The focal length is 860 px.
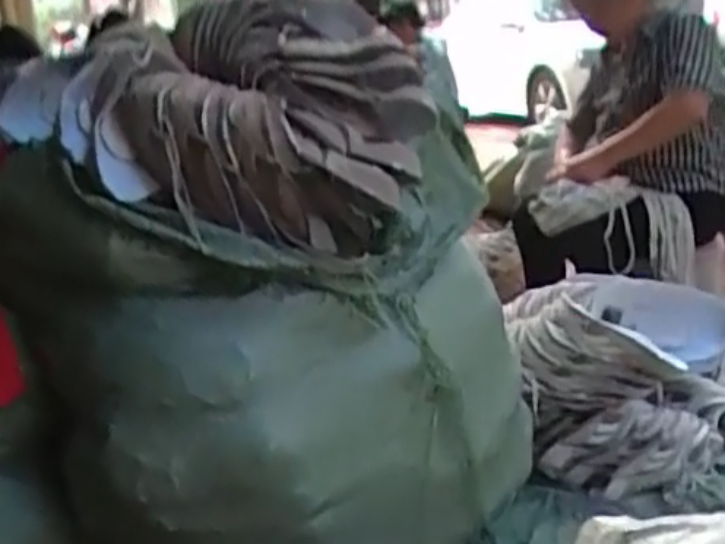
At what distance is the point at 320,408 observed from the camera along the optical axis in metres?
0.982

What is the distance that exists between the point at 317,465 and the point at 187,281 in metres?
0.260

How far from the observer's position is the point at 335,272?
1.024 meters

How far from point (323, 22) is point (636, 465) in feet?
2.802

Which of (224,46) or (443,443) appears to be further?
(224,46)

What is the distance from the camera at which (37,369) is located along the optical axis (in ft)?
3.646

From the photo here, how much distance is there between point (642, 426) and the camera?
1.330 meters

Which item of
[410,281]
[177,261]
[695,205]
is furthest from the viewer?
[695,205]

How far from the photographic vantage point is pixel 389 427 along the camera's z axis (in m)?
1.029

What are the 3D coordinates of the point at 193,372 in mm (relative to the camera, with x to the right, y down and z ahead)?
(-191, 113, 965)

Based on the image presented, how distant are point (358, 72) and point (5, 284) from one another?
525mm

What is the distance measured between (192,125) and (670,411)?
0.830 metres

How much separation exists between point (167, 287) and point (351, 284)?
22.0cm

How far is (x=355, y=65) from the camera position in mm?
1020

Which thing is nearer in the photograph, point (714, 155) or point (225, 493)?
point (225, 493)

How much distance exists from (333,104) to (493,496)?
56.8cm

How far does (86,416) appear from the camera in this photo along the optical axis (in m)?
1.062

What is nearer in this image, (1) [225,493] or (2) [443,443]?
(1) [225,493]

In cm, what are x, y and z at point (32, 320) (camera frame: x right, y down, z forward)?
(-41.5, 6.2, 107.0)

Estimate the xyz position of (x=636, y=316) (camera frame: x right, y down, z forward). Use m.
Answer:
(0.431, 0.070, 1.369)

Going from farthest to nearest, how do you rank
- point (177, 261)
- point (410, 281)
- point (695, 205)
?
1. point (695, 205)
2. point (410, 281)
3. point (177, 261)

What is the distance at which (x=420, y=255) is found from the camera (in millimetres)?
1090

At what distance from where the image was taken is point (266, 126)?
1.079 m
